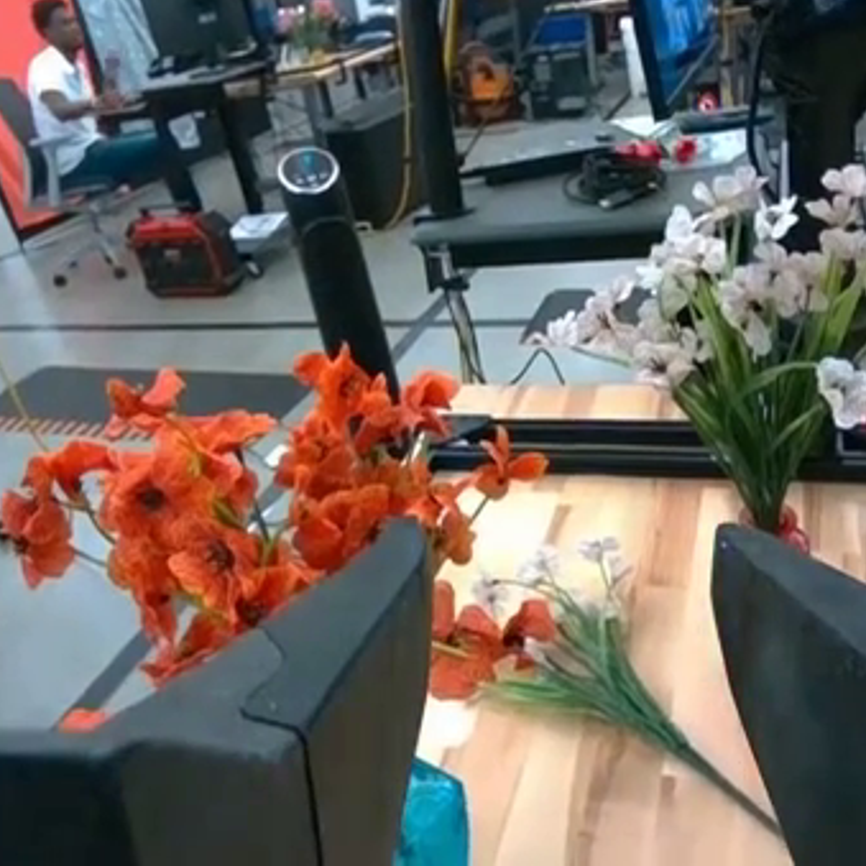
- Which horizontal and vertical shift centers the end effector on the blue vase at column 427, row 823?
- 0.048 m left, 0.282 m down.
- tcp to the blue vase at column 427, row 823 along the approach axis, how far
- Around 0.225 m.
